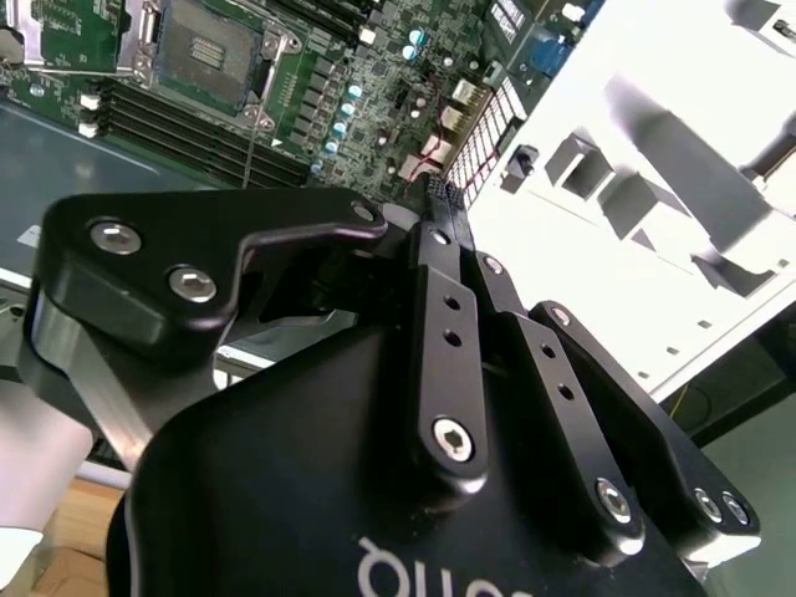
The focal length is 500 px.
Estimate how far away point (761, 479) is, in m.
1.670
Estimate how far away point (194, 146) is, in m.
0.344
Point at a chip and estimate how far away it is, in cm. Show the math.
Position in the image: (208, 52)
Edges: (159, 36), (252, 74)
Size in the image = sqrt((252 - 159)^2 + (74 - 36)^2) = 100 px
Physical size ≈ 5.9 cm
Depth = focal length * physical size / size in the image = 500 * 5.9 / 100 = 29.5 cm
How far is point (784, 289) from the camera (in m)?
0.427
